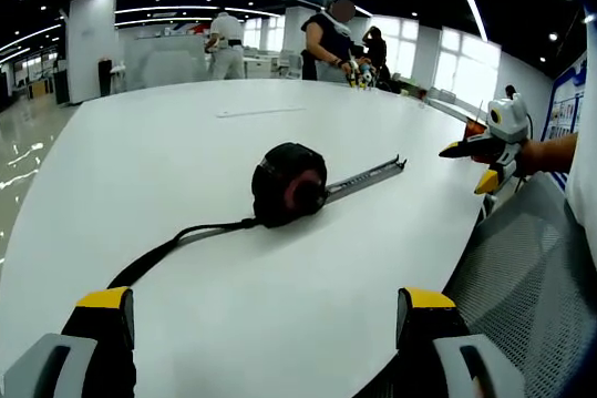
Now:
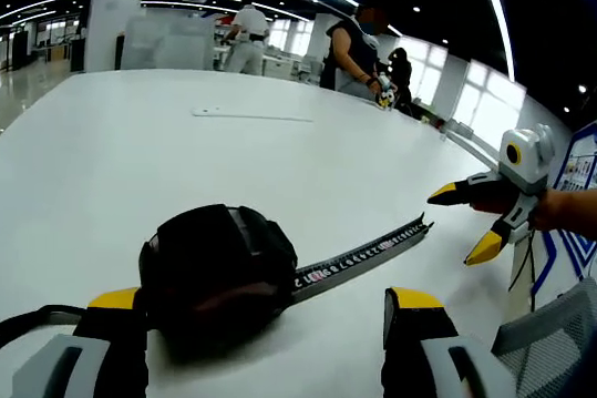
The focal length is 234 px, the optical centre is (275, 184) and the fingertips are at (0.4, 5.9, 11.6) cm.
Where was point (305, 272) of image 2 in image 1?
[328, 187]
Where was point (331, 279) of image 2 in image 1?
[344, 190]
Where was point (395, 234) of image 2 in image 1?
[379, 167]
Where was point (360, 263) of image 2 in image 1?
[359, 182]
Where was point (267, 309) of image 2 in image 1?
[316, 195]
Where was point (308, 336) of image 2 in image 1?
[341, 217]
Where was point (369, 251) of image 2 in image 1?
[364, 177]
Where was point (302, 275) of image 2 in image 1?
[327, 189]
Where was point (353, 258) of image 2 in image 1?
[355, 181]
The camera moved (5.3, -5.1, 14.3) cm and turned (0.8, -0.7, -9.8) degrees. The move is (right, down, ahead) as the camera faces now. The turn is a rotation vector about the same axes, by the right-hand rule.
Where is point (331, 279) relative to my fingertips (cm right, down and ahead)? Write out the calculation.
In image 1: (344, 190)
Lens distortion: too large to triangulate
Estimated depth ≈ 18.4 cm
Right of the camera ≈ 4.8 cm
Down from the camera ≈ 8.2 cm
From the fingertips = (right, down, depth) − fingertips = (4.8, 8.2, 18.4) − (0.4, 5.9, 11.6) = (4.4, 2.3, 6.8) cm
If I closed now, would that point be between the fingertips? no
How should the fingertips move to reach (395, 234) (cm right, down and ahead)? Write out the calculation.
In image 1: (379, 167)
Lens distortion: too large to triangulate
Estimated depth ≈ 25.3 cm
Right of the camera ≈ 14.7 cm
Down from the camera ≈ 6.1 cm
From the fingertips = (right, down, depth) − fingertips = (14.7, 6.1, 25.3) − (0.4, 5.9, 11.6) = (14.3, 0.2, 13.7) cm
If I closed now, would that point be between the fingertips? no
